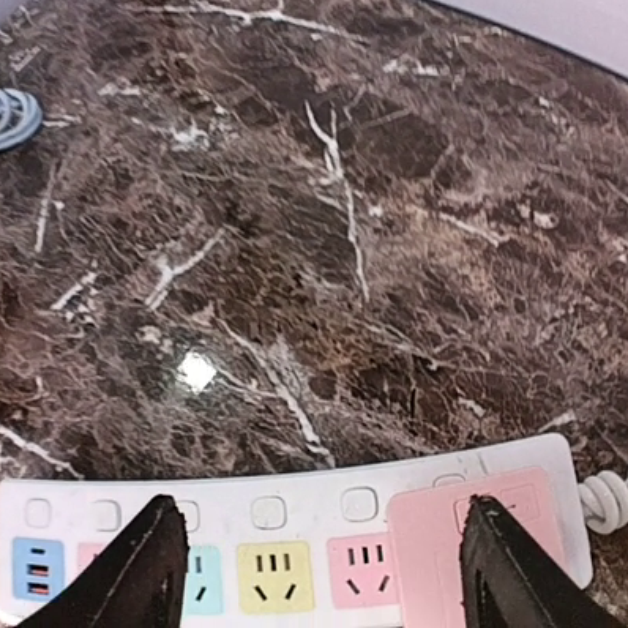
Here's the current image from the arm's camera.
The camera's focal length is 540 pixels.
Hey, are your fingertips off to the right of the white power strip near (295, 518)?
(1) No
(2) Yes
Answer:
2
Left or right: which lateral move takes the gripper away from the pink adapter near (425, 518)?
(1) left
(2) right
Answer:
1
